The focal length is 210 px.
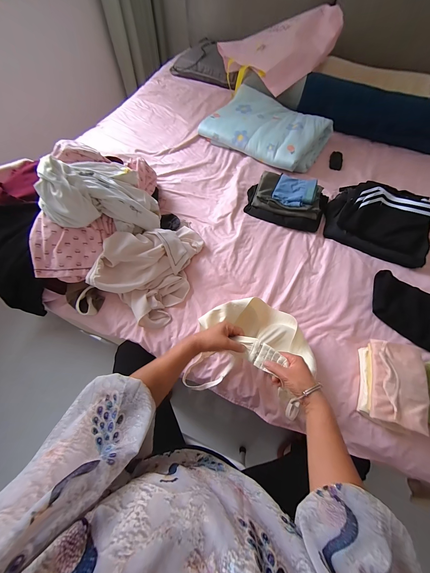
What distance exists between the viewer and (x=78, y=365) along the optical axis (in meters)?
1.58

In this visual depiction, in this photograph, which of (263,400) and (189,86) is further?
(189,86)

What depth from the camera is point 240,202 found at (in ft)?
2.68

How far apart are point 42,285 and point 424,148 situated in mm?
1645

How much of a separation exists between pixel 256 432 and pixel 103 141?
1.77 meters

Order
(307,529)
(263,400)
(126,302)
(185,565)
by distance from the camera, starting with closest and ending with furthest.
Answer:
(185,565) < (307,529) < (263,400) < (126,302)

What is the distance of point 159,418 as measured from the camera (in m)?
0.56

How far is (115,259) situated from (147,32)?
1.91 m

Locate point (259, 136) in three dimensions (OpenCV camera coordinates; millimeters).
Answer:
(191, -650, 922)

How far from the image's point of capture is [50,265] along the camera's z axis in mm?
573

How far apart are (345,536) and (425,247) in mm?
786

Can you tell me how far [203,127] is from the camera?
3.282 feet

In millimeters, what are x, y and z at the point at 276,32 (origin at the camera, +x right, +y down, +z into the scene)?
(306, -1260, 1060)

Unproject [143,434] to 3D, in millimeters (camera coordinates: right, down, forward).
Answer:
(-105, 216, 312)

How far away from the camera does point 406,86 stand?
1.14 m

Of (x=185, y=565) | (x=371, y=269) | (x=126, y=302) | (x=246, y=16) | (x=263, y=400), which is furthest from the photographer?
(x=246, y=16)

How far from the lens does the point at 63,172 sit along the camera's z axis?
0.52 m

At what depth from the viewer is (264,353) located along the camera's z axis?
1.518 ft

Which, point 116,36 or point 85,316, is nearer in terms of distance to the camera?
point 85,316

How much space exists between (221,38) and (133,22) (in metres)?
0.57

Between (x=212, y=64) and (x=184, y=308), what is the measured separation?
1466mm

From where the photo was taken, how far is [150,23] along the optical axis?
147.0cm

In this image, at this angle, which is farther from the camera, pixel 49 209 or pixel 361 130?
pixel 361 130
